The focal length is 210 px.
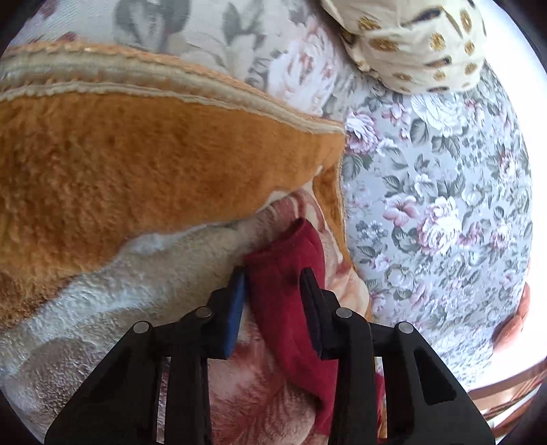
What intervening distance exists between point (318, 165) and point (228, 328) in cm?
21.0

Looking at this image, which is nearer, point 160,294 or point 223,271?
point 160,294

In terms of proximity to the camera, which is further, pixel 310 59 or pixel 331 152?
pixel 331 152

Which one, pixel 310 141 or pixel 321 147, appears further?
pixel 321 147

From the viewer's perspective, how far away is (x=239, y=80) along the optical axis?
0.277ft

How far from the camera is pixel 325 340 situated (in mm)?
66

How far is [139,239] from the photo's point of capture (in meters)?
0.070

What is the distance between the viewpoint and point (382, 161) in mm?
294

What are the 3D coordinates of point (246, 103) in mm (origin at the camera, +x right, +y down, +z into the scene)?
(-11, -55, 85)

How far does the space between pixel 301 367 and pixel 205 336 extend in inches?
3.35

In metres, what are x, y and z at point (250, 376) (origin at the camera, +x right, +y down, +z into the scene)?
(-0.012, 0.089, 0.100)

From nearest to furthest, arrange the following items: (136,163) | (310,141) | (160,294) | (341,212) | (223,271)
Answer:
(136,163), (160,294), (223,271), (310,141), (341,212)

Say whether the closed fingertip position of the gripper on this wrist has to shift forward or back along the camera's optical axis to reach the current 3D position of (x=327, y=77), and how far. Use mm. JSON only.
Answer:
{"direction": "forward", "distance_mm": 30}

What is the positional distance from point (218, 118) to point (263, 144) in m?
0.040

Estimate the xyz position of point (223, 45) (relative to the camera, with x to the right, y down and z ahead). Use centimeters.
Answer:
(-2.0, -7.7, 6.5)

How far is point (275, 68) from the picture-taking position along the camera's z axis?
0.331ft

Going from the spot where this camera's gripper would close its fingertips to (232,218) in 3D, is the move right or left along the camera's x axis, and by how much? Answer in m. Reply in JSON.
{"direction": "left", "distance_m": 0.022}

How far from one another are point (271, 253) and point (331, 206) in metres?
0.211

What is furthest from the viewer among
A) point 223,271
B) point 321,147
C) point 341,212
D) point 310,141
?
point 341,212

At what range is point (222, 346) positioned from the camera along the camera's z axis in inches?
2.48

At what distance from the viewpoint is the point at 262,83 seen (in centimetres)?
9.9

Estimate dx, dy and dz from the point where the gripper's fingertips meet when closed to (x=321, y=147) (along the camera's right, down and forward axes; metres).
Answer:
(0.052, -0.114, 0.075)

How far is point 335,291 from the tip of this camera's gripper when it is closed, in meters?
0.133

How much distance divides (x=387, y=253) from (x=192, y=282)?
0.347 metres

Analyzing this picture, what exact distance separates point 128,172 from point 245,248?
0.093 metres

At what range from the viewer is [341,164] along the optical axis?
12.29 inches

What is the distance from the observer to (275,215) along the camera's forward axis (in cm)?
16.9
